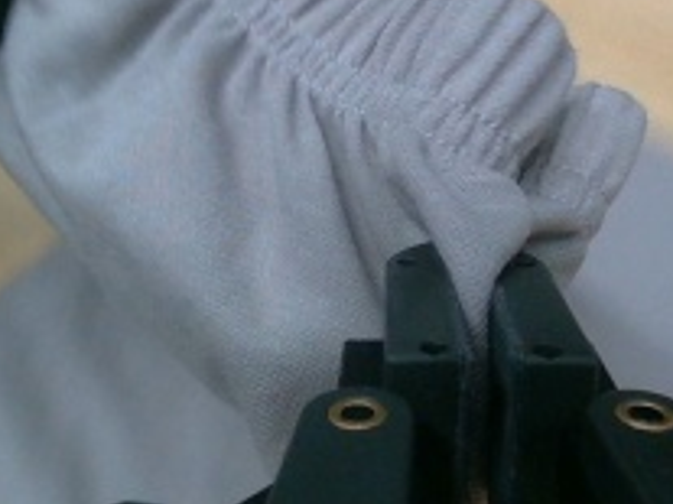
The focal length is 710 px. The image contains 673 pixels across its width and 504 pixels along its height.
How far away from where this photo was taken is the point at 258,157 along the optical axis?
0.111 meters

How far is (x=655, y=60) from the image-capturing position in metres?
0.300

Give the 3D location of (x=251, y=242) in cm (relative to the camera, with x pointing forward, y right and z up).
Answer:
(10.3, -1.2, 0.1)

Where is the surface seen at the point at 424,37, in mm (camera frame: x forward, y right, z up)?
(111, 14, 34)

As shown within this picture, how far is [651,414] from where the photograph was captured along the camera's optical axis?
0.224 ft

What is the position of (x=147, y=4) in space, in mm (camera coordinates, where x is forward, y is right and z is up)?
(122, -31, 41)

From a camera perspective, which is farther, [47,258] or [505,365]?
[47,258]

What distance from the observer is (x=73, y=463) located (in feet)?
0.677

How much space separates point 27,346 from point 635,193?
0.215 metres

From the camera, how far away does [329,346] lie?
0.097 meters

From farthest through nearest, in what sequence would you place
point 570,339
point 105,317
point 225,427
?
point 105,317 → point 225,427 → point 570,339

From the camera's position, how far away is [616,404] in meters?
0.069

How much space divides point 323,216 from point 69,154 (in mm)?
44

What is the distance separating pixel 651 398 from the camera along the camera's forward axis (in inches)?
2.74

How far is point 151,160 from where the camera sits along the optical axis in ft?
0.360

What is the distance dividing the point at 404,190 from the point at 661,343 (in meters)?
0.150

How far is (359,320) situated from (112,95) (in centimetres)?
5.9

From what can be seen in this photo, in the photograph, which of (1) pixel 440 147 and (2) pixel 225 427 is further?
(2) pixel 225 427

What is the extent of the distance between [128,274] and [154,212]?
0.013 m

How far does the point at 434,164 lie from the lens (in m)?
0.099

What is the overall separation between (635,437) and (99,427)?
0.596 ft

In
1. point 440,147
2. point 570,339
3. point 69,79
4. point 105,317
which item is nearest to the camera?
point 570,339

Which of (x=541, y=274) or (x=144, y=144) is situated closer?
(x=541, y=274)
